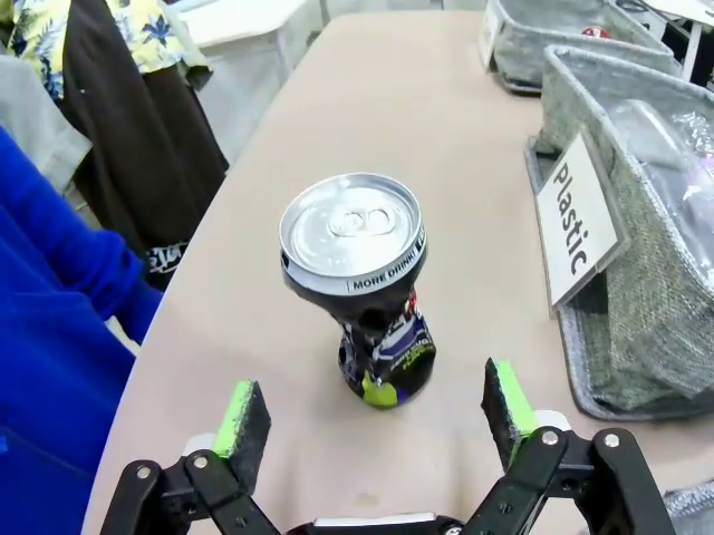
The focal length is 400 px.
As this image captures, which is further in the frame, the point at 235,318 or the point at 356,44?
the point at 356,44

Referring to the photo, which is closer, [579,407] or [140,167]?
[579,407]

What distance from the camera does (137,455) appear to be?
0.22 meters

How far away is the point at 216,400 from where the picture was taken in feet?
0.80

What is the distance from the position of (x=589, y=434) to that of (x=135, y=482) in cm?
22.4

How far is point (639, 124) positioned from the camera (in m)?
0.27

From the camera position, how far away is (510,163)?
348mm

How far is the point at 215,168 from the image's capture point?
0.83 metres

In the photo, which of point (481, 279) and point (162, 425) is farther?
point (481, 279)

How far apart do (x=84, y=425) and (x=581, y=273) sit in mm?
349

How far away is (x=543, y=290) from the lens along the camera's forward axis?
260 millimetres

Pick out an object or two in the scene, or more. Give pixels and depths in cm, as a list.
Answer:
- table (447, 133): 38.8 cm
- dark can (367, 291): 13.7 cm

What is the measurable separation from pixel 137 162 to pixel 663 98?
2.578 feet

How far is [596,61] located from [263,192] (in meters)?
0.33

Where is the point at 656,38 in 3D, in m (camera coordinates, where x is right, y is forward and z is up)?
(0.391, 0.355, 0.307)

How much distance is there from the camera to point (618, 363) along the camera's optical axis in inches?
7.07

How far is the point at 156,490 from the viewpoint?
0.272 feet

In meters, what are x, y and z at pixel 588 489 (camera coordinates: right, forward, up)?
(0.062, 0.085, -0.058)
